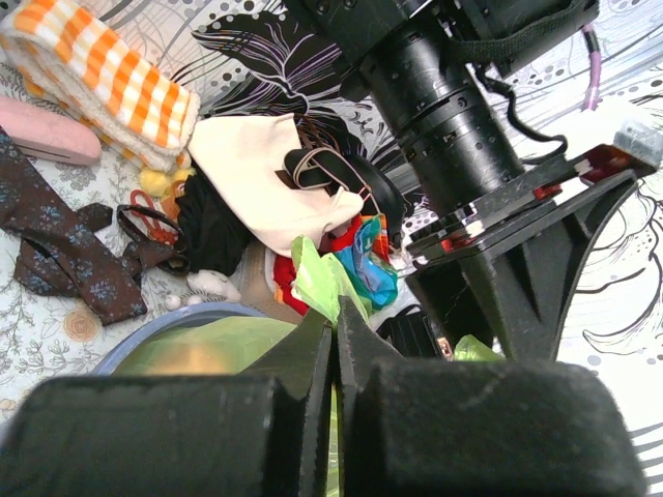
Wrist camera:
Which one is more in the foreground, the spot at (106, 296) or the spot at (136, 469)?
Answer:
the spot at (136, 469)
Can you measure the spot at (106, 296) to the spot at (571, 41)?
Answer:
About 33.7 inches.
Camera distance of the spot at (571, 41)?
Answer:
It's about 28.1 inches away.
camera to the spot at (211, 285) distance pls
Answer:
Looks like 24.5 inches.
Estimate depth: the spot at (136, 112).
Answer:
I'd estimate 22.6 inches.
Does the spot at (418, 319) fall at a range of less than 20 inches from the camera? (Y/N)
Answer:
N
